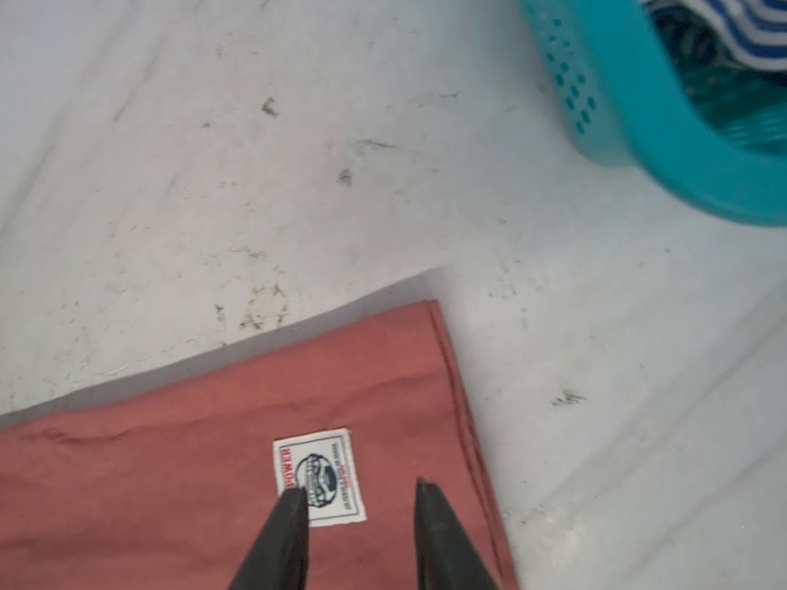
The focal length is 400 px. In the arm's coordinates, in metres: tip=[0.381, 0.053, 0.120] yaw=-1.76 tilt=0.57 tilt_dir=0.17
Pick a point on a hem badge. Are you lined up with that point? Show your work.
Hem badge: pixel (330, 463)
Where the gripper would land: (399, 410)
Offset right in the image ≈ -0.035 m
Offset up in the image ≈ -0.026 m
Image right, in the arm's axes = (cos(yaw), sin(yaw)) = (cos(-1.76), sin(-1.76)) = (-0.188, -0.982)
Image up, in the arm's axes = (-sin(yaw), cos(yaw)) = (0.982, -0.188)
Move = offset right × image right + offset up × image up = -0.035 × (-0.188, -0.982) + (-0.026) × (0.982, -0.188) = (-0.019, 0.039) m
New position = tip + move = (0.381, 0.053) + (-0.019, 0.039) = (0.362, 0.092) m
Distance to move = √((-0.019)² + 0.039²) = 0.043 m
Lined up (within 0.02 m)? 0.043 ≥ 0.02, so no
